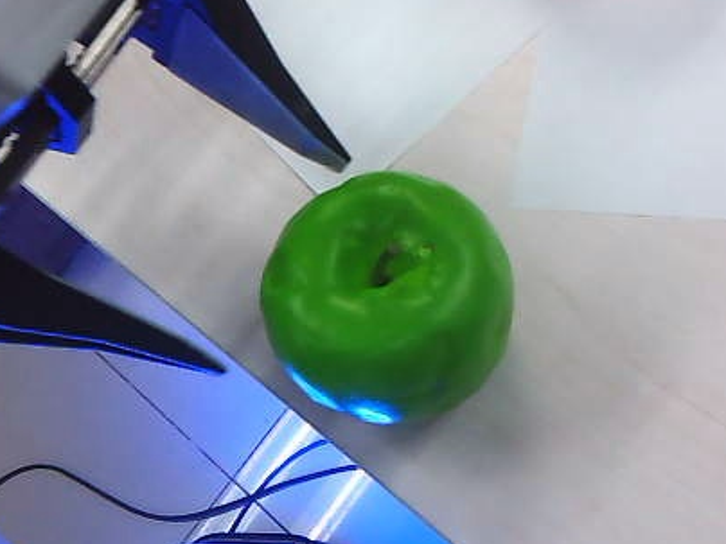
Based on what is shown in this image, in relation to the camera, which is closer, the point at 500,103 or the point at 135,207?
the point at 500,103

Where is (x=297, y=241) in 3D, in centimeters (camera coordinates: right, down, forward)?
(-2.0, -0.9, 24.4)

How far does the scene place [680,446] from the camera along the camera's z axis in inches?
10.20

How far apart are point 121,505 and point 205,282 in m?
0.94

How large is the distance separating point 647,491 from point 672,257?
79 mm

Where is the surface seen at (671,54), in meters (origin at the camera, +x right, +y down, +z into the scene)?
(0.115, -0.081, 0.311)

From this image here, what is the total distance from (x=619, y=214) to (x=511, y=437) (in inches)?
3.46

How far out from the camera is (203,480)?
1.15 meters

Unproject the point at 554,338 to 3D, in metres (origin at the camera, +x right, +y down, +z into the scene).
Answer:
(0.066, 0.023, 0.283)

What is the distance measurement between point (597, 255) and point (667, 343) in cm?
3.8

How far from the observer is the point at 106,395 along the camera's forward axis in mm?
1248

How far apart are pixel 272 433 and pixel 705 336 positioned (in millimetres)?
926

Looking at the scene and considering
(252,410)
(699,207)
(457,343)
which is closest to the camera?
(457,343)

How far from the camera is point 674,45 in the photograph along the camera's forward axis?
12.28 inches

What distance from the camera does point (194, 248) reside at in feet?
1.12

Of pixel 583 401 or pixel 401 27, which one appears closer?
pixel 583 401

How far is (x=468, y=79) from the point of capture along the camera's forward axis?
333 millimetres

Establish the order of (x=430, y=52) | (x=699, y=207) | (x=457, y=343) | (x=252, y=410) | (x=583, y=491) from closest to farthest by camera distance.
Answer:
1. (x=457, y=343)
2. (x=583, y=491)
3. (x=699, y=207)
4. (x=430, y=52)
5. (x=252, y=410)

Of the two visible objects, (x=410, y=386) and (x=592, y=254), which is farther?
(x=592, y=254)

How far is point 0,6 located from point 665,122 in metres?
0.23

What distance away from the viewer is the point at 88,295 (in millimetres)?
224

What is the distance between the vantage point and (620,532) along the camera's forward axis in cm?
25.4

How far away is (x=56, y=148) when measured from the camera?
242mm
